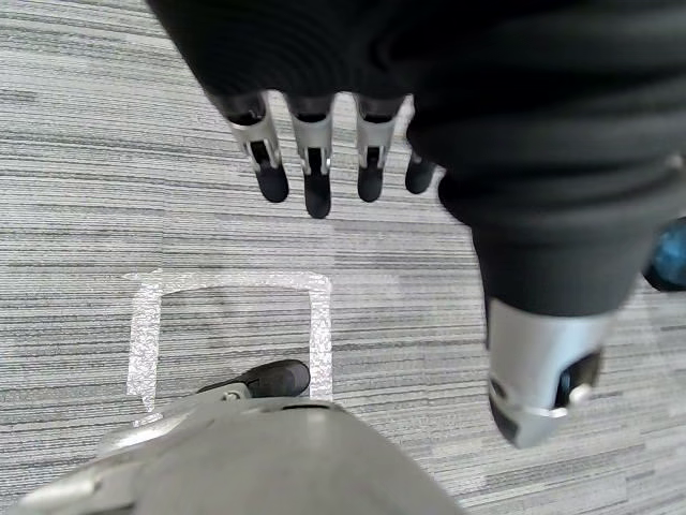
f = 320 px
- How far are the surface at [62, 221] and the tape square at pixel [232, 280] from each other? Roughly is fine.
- Approximately 270 millimetres
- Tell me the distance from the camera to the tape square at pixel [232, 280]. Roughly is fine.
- Approximately 554 millimetres
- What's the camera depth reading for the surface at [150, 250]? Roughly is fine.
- Approximately 532 millimetres
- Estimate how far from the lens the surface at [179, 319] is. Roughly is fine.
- Approximately 529 millimetres
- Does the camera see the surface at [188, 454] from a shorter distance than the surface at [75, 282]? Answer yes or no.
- Yes
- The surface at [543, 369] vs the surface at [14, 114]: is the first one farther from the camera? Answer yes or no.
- No
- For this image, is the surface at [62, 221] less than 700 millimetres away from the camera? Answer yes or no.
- Yes
